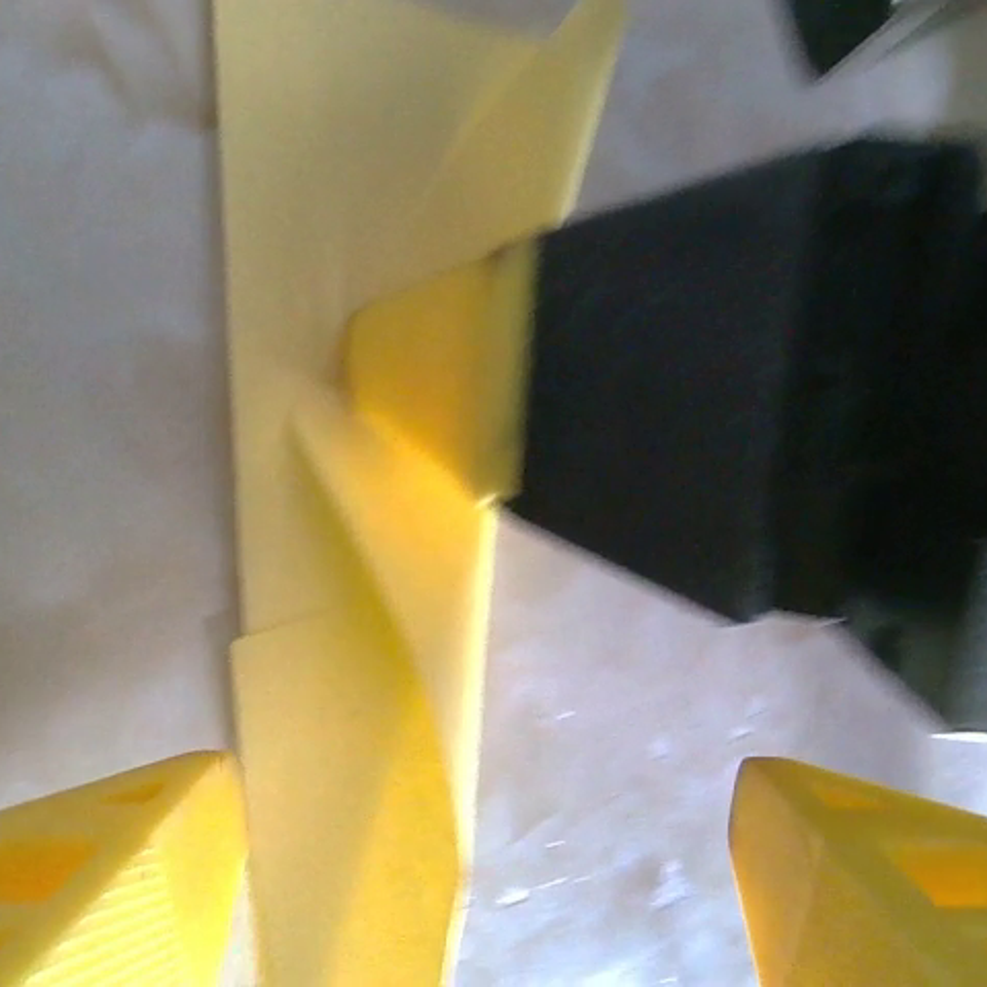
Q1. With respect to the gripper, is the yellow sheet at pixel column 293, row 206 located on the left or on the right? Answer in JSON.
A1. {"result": "left"}

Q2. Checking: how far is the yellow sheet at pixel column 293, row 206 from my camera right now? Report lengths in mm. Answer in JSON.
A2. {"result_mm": 124}

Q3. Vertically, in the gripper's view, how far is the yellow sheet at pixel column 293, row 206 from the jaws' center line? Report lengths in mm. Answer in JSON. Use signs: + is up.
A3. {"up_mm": 58}

